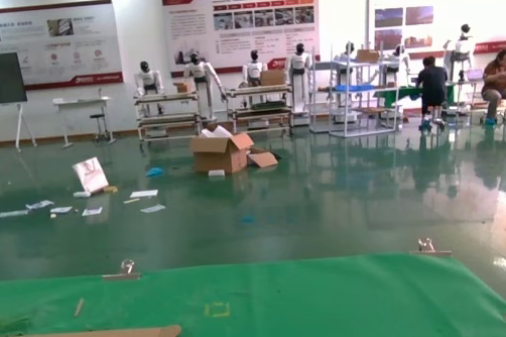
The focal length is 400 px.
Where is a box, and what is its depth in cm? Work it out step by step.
Position in the image: (214, 154)
Opposite edges: (193, 156), (246, 152)
Apparent span = sqrt((246 - 193)**2 + (156 - 152)**2) = 53 px
Physical span ~ 60.0 cm
Depth = focal length * physical span / apparent span = 400 * 60.0 / 53 = 452.8 cm
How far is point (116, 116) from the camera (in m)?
6.886
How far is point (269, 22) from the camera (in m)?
6.412
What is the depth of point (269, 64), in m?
6.641
